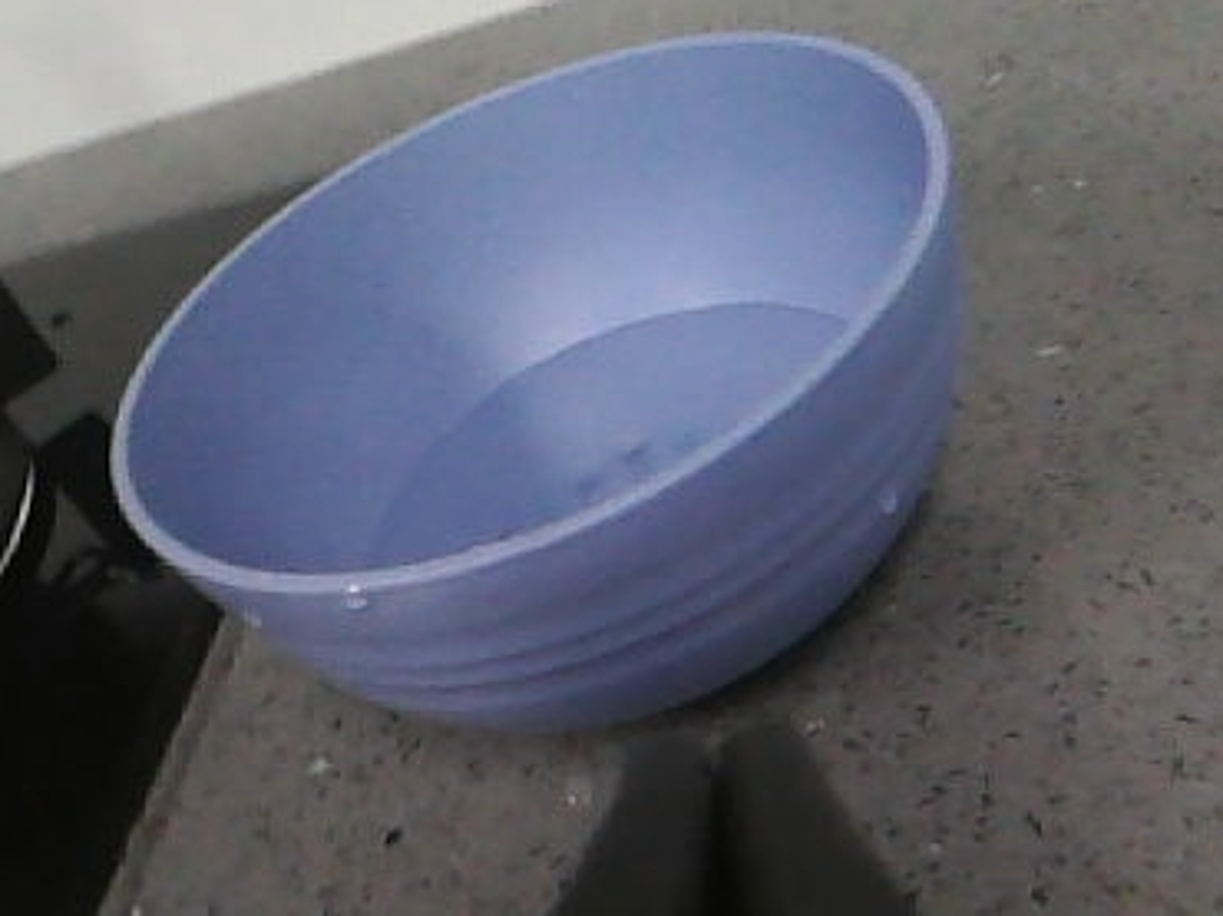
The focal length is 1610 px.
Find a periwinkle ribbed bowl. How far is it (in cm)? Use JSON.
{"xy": [560, 411], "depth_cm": 33.8}
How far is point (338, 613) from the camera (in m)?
0.22
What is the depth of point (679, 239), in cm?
33.8
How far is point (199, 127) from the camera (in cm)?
58.5
